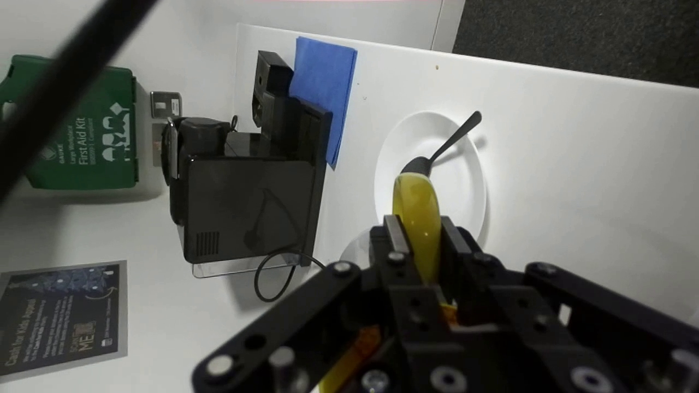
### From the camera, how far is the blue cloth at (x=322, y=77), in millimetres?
Maybe 675 millimetres.

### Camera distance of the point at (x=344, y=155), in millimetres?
About 622 millimetres.

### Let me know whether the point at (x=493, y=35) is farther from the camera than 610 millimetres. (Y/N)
Y.

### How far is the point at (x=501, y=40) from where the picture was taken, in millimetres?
Somewhere near 1403 millimetres.

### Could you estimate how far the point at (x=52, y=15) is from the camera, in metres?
0.947 metres, roughly.

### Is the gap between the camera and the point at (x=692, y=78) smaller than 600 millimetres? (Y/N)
N.

